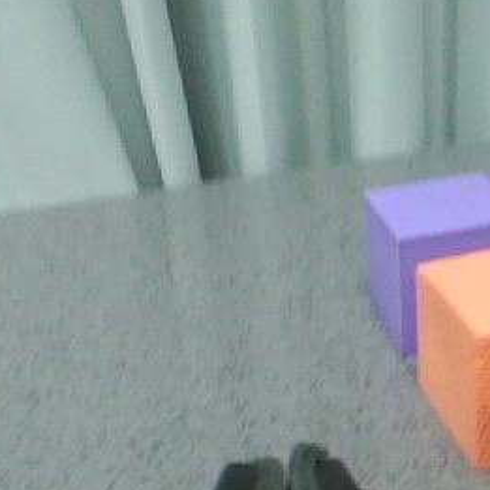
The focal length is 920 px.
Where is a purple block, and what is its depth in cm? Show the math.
Position in the image: (444, 216)
Endpoints: (371, 291), (485, 175)
Span in the image = √((485 − 371)² + (291 − 175)²) = 163 px
True span ≈ 8.0 cm
Depth = focal length × true span / span in the image = 920 × 8.0 / 163 = 45.2 cm
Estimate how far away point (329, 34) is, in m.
0.659
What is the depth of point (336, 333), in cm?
45.4
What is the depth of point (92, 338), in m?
0.476
